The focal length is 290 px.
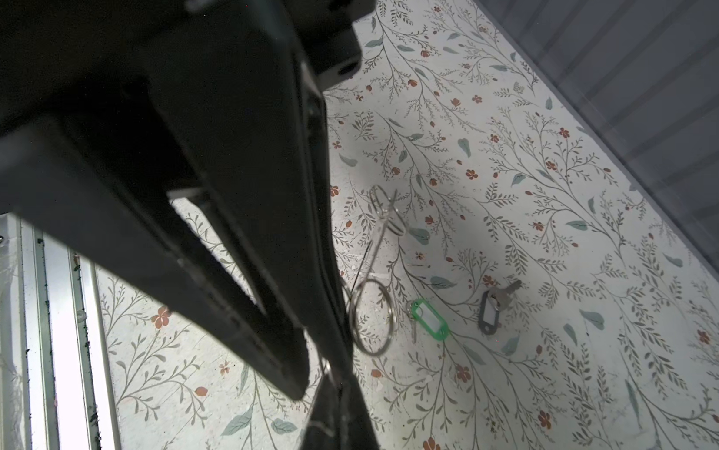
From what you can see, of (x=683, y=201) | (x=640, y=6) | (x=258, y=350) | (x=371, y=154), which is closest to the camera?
(x=258, y=350)

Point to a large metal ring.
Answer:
(372, 318)

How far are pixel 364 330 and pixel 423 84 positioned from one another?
37.2 cm

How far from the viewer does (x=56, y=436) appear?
0.236 meters

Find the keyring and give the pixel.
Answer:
(431,320)

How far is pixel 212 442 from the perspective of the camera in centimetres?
25.5

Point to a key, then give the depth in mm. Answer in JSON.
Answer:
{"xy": [504, 292], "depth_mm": 360}

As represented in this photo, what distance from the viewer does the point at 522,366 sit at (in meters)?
0.333

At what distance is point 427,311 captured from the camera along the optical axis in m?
0.337

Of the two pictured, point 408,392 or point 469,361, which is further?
point 469,361

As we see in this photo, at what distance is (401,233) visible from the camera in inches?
14.55

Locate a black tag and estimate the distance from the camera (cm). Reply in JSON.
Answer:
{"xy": [489, 316], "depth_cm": 34.7}

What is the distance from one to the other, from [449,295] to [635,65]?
440 mm

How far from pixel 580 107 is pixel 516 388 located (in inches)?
18.38

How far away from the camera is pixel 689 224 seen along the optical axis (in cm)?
46.2

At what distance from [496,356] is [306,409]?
20.9 cm

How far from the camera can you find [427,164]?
0.419 m

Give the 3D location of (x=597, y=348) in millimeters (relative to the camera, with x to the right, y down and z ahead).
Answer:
(273, 133, 358)

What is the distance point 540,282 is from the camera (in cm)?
37.8

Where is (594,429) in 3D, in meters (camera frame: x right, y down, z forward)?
(0.241, 0.197, 0.322)

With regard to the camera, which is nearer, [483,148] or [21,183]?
[21,183]
